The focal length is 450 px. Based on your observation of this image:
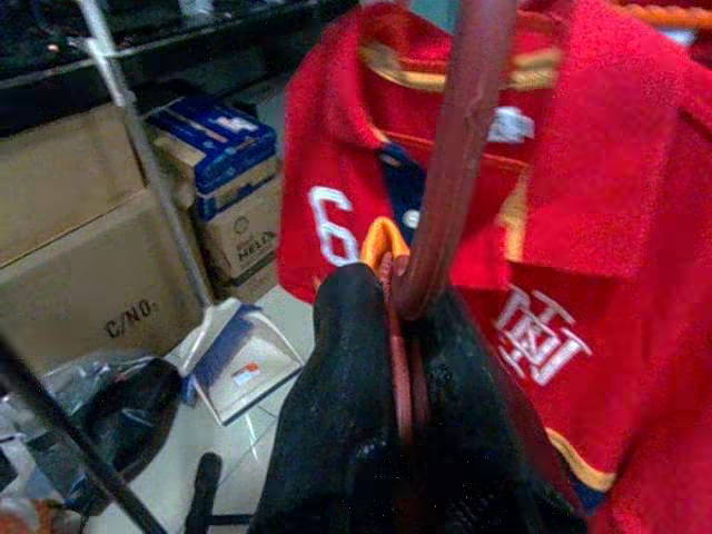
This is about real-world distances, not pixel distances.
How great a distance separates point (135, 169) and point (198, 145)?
145 mm

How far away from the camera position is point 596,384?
10.76 inches

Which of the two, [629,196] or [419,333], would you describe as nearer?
[419,333]

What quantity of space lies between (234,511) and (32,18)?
975 millimetres

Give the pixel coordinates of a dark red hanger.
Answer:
(455, 146)

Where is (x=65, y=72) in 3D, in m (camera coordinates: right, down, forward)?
(-0.505, -0.322, 0.779)

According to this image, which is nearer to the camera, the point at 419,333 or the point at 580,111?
the point at 419,333

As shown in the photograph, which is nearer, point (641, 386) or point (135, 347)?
point (641, 386)

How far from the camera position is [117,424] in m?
0.86

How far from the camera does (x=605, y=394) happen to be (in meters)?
0.27

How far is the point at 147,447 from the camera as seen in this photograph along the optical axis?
87.9 centimetres

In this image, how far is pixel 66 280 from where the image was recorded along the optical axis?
0.85 m

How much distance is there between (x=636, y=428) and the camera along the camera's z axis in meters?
0.26

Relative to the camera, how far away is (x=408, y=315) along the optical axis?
7.4 cm

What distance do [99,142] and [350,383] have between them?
0.98m

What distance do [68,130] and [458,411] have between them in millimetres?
970

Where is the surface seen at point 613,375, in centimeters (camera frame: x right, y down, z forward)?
(14.9, 6.8, 26.2)

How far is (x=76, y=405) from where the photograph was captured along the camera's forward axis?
34.03 inches
